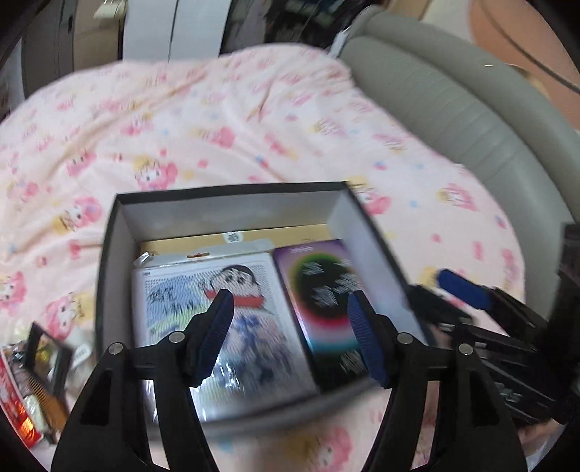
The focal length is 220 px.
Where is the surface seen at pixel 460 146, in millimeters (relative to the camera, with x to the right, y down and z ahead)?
(532, -283, 493)

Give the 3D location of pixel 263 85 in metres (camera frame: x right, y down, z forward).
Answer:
(-0.079, -0.489, 0.595)

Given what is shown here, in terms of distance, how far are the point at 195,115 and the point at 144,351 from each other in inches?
21.63

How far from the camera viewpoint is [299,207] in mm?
304

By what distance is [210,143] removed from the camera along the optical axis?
405 mm

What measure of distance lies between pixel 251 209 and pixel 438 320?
9.36 inches

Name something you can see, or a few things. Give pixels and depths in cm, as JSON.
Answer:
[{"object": "cartoon sheet", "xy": [260, 339], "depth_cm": 21.0}]

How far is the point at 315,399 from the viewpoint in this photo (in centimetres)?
18.1

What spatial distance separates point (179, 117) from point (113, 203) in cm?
36.6

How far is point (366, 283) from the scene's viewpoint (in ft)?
0.924

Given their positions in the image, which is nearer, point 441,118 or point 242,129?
point 242,129

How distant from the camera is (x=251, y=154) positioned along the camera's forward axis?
16.32 inches

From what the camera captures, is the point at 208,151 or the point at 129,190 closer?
the point at 129,190

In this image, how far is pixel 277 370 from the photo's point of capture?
195 mm

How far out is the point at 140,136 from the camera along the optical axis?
0.369 m

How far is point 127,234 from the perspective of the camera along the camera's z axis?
0.214m

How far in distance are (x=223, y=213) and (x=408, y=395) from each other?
0.859 feet

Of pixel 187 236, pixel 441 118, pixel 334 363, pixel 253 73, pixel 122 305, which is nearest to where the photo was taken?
pixel 122 305
